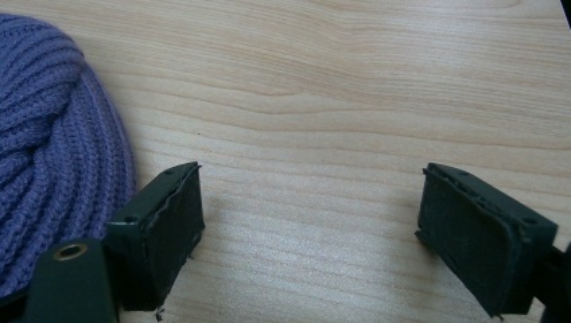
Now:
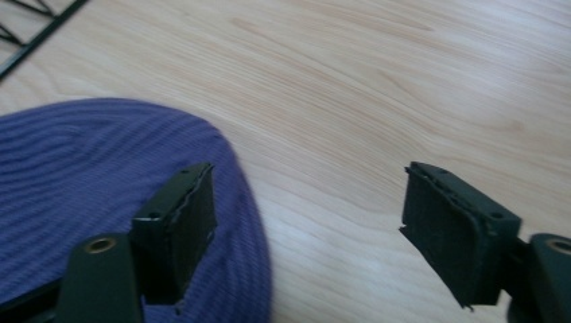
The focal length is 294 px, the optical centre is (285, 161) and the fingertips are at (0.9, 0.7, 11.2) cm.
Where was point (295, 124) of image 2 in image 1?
[175, 27]
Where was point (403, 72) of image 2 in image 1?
out of view
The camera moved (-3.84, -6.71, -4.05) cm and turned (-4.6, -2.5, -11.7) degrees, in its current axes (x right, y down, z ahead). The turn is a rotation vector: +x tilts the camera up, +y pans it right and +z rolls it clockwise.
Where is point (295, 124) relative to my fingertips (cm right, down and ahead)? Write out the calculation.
Match in image 1: (175, 27)
Lens distortion: small
With the camera's turn undone = (175, 27) rotated by (4.6, 2.5, 11.7) degrees = (217, -20)
Shift in y = -20 - 124 = -144 px
Pixels from centre = -20 - 161 = -181 px
Depth = (focal length * move down - pixels from centre * move ahead) / shift = (294 * (-6.71) - (-181) * (-4.05)) / (-144) = (-1972.74 - 733.05) / (-144) = -2705.79 / (-144) = 18.8 cm
Right of the camera = (x - centre x) * depth / focal length = (295 - 285) * 18.8 / 294 = 0.6 cm
Down from the camera = (y - centre y) * depth / focal length = (124 - 161) * 18.8 / 294 = -2.4 cm
Offset = (right, down, depth) - fingertips = (0.6, -2.4, 18.8) - (0.9, 0.7, 11.2) = (-0.3, -3.1, 7.6) cm
Would the fingertips close on that exact spot? no
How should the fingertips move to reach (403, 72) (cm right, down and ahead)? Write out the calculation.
Match in image 1: out of view, so can't triangulate
Depth by eye: about 20.6 cm
Right of the camera = (x - centre x) * depth / focal length = (403 - 285) * 20.6 / 294 = 8.3 cm
Down from the camera = (y - centre y) * depth / focal length = (72 - 161) * 20.6 / 294 = -6.2 cm
Offset = (right, down, depth) - fingertips = (8.3, -6.2, 20.6) - (0.9, 0.7, 11.2) = (7.4, -6.9, 9.4) cm
Would the fingertips close on that exact spot? no
